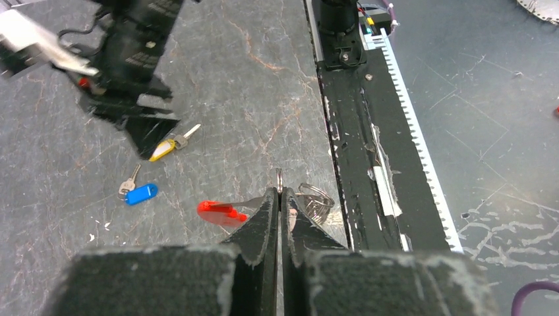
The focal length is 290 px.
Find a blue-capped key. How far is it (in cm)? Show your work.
Pixel: (142, 193)
Endpoints: (124, 200), (156, 188)
Size in the image = √((156 - 124)² + (200 - 188)²) = 34 px
Actual size ≈ 4.8 cm
Depth = focal length × actual size / size in the image = 290 × 4.8 / 34 = 40.9 cm
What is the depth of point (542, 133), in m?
0.385
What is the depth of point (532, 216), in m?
0.340
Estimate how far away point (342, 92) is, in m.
0.457
